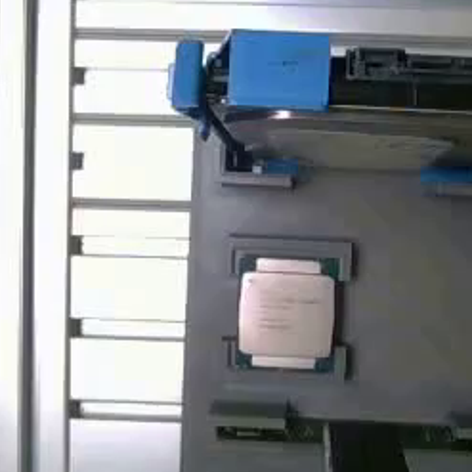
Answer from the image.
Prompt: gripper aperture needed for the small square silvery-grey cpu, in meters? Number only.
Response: 0.042

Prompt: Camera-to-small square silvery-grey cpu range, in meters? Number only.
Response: 0.336

